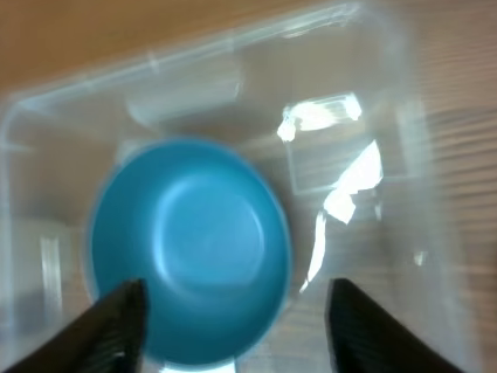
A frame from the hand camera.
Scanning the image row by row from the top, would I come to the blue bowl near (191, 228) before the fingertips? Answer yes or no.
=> yes
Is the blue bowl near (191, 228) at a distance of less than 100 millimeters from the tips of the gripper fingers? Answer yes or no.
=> no
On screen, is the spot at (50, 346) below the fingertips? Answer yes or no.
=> yes
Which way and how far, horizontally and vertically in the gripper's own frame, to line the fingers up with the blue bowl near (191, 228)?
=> 36 millimeters left, 124 millimeters down
